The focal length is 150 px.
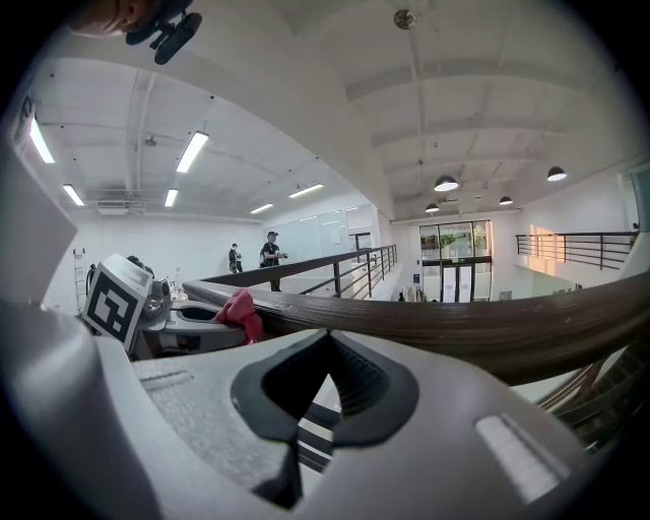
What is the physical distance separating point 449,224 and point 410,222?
187.8 cm

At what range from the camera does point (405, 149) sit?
3409 millimetres

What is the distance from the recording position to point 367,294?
8.517 ft

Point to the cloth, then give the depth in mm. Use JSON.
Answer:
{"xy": [239, 310], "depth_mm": 176}

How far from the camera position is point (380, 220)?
182.26 inches

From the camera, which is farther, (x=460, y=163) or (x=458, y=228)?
(x=458, y=228)

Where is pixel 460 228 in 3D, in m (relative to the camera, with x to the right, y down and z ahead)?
(5.928, -1.240, 5.745)

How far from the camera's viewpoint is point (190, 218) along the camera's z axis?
14.074 ft

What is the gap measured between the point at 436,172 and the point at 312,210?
182.55 inches

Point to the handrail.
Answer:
[458, 326]

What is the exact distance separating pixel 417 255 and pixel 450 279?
2.008 meters

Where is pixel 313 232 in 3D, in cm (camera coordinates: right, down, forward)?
(-63.5, -83.5, 547.9)

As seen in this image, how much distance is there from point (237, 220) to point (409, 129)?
21.842 ft

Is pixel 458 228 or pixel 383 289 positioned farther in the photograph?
pixel 458 228

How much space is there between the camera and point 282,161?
3817 mm

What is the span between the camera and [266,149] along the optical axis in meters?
3.175

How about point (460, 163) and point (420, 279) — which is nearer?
point (460, 163)

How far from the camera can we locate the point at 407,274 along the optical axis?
6.779m

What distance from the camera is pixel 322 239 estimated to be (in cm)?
531.9
